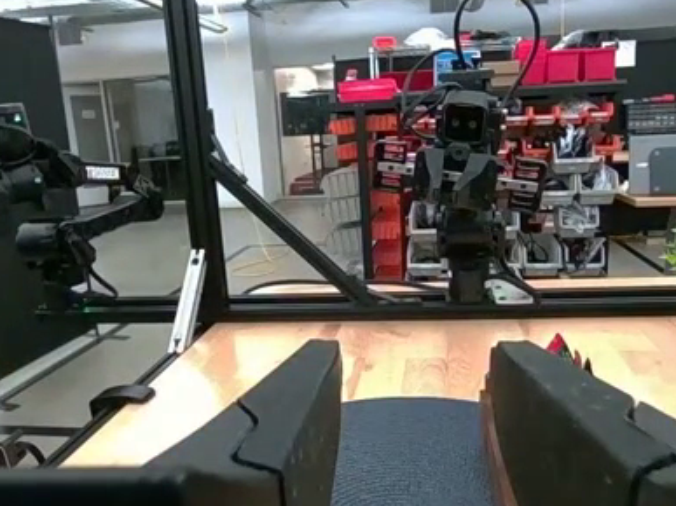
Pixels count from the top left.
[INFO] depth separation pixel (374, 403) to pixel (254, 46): 4.176 metres
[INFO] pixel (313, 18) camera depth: 4.655 metres
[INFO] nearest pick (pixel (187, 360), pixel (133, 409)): Pixel (133, 409)
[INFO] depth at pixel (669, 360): 0.559 metres
